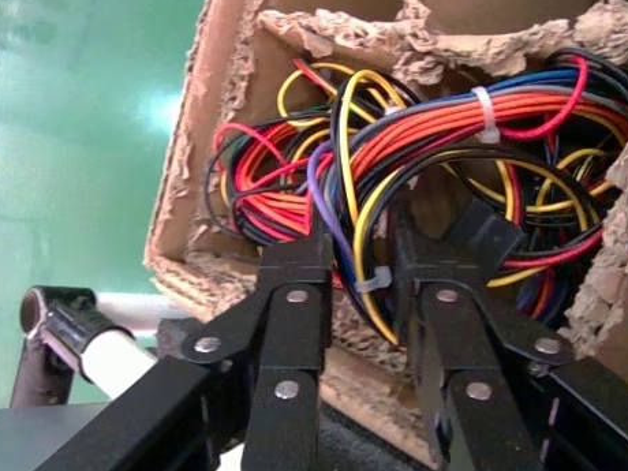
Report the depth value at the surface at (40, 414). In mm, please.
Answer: approximately 300 mm
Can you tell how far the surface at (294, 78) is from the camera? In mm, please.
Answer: approximately 236 mm
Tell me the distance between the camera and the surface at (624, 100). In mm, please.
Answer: approximately 147 mm
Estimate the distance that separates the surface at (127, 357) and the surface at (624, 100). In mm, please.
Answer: approximately 244 mm
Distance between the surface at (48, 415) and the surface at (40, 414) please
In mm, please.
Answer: approximately 4 mm
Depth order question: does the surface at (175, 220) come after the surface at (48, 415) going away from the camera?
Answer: no
